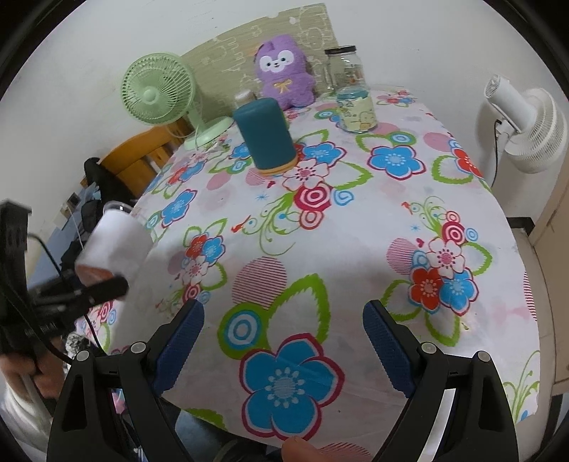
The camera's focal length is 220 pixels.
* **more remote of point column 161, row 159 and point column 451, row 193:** point column 161, row 159
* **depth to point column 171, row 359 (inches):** 2.8
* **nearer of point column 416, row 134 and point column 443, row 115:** point column 416, row 134
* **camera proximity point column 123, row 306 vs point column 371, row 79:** point column 123, row 306
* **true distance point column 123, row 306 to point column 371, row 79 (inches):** 30.3
